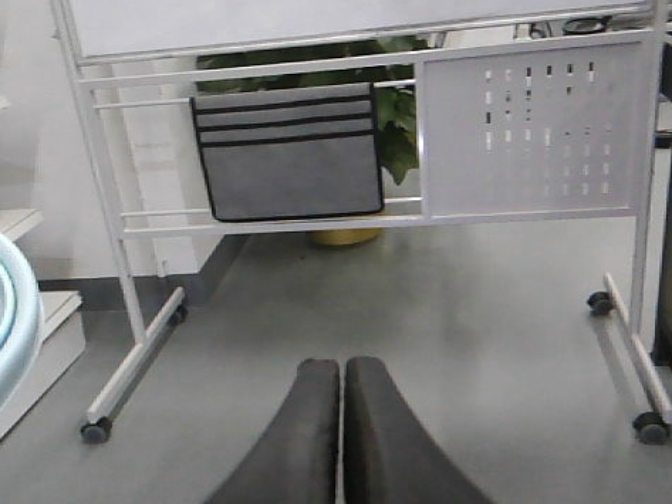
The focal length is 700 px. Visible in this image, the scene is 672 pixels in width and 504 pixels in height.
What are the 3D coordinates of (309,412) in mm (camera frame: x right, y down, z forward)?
(-4, 22, 99)

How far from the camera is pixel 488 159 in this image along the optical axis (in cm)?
148.7

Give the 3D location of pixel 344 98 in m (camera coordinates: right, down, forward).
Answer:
(0.017, -0.317, 1.453)

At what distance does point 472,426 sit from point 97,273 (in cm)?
126.8

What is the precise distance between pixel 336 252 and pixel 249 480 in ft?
7.68

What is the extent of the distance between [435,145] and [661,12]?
19.08 inches

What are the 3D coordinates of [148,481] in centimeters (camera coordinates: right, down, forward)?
(-38.4, 47.2, 147.1)

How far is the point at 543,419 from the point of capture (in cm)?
141.1

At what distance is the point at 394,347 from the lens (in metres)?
1.70

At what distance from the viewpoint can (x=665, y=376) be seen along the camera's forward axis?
1.52 meters

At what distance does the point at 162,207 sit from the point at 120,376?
20.21 inches

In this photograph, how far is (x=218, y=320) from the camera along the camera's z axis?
2.06m

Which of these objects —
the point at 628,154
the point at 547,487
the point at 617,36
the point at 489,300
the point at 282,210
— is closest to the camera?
the point at 547,487

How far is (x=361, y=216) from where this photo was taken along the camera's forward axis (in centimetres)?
159.1

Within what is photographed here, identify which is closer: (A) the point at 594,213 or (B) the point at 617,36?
(B) the point at 617,36

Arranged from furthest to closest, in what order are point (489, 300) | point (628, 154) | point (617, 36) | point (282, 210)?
point (489, 300), point (282, 210), point (628, 154), point (617, 36)

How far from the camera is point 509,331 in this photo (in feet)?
5.60

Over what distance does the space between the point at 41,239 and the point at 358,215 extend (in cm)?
108.0

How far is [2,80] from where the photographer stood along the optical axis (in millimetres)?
1912

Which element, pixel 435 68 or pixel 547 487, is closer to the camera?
pixel 547 487

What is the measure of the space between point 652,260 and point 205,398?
4.244 feet

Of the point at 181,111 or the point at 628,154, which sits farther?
the point at 181,111

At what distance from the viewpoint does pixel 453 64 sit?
1.41 meters
